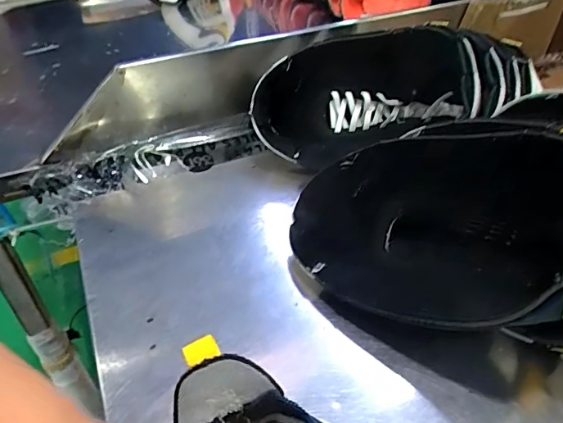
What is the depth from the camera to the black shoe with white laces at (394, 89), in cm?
48.5
